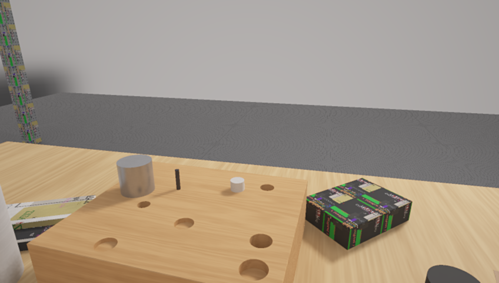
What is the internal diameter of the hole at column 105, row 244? 0.02 meters
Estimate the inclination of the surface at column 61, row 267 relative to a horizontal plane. 90 degrees
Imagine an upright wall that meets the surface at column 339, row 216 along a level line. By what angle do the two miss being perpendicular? 0 degrees
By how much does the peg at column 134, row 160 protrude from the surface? 0.03 meters
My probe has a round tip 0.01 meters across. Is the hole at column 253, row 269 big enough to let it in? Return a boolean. true
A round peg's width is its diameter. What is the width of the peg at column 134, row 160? 0.03 meters
